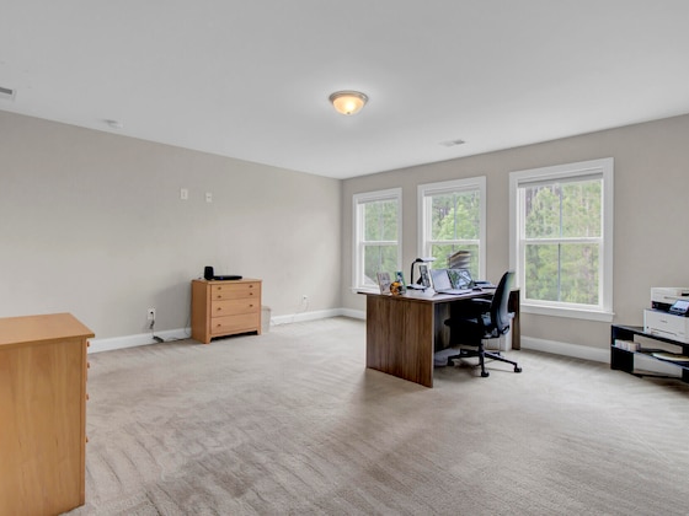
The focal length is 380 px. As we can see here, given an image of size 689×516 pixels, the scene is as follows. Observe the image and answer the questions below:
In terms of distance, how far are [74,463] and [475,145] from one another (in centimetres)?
453

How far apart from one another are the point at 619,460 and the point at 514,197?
3130 mm

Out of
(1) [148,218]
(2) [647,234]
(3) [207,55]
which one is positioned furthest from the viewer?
(1) [148,218]

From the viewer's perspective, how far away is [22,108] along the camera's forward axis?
3.63 m

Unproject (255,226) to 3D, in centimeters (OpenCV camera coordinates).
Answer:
(-130, -46, 563)

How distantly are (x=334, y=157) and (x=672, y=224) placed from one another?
379 cm

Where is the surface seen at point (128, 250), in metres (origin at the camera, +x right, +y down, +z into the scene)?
(-2.49, -0.09, 4.49)

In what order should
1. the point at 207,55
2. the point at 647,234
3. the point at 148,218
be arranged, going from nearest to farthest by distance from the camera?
the point at 207,55
the point at 647,234
the point at 148,218

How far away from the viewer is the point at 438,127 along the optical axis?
153 inches

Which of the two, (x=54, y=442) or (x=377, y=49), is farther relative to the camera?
(x=377, y=49)

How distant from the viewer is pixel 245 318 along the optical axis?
16.5 feet

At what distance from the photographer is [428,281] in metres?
3.79

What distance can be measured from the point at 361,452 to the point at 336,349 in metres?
2.29

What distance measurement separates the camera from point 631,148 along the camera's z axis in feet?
12.2

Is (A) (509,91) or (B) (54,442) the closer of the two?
(B) (54,442)

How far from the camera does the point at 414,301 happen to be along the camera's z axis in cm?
331

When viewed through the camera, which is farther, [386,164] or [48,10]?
[386,164]

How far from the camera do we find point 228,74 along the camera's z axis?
2.81 meters

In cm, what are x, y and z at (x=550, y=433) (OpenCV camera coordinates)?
(131, 111, 241)

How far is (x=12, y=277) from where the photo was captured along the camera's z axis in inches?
149

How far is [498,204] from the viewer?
4.71 metres

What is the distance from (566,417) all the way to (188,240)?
14.6 ft

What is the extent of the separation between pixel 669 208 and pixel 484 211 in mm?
1840
